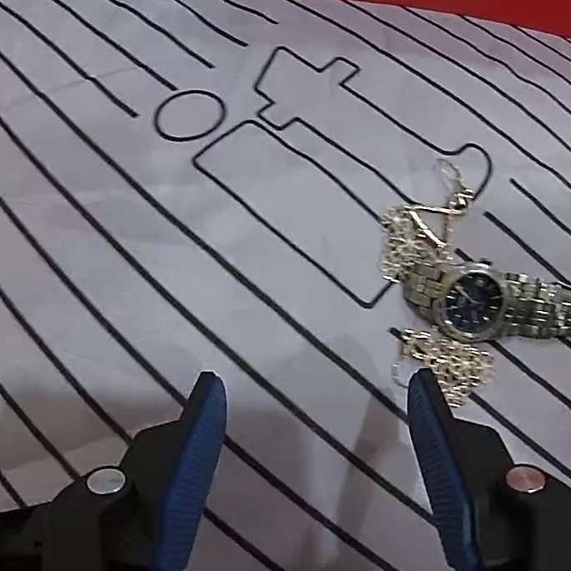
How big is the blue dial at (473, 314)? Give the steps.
True size ~ 2.0 cm
Opposite edges: (473, 272), (473, 337)
Size in pixels = 337 - 272 = 65 px
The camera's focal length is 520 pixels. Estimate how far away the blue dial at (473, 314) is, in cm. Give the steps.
Depth = focal length * true size / size in pixels = 520 * 2.0 / 65 = 16.0 cm
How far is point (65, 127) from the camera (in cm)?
16.9
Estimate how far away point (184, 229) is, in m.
0.16
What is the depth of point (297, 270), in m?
0.15
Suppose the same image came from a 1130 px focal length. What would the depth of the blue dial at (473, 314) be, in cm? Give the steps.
Depth = focal length * true size / size in pixels = 1130 * 2.0 / 65 = 34.8 cm
